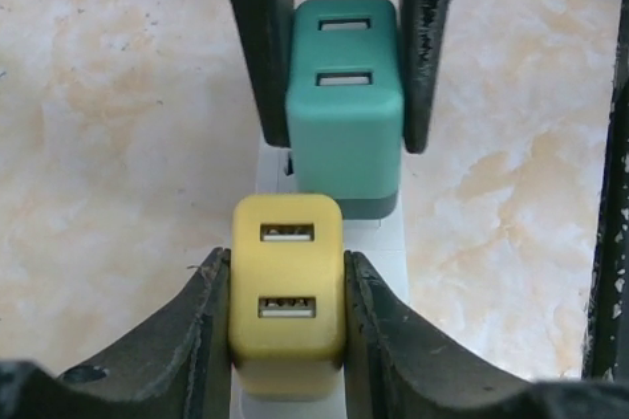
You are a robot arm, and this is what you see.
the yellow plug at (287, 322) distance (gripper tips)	3.1 centimeters
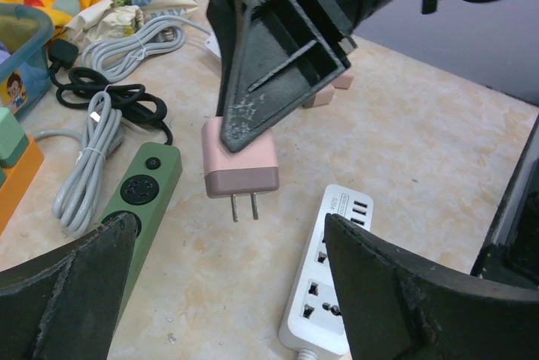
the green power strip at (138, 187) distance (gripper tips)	18.5 centimeters
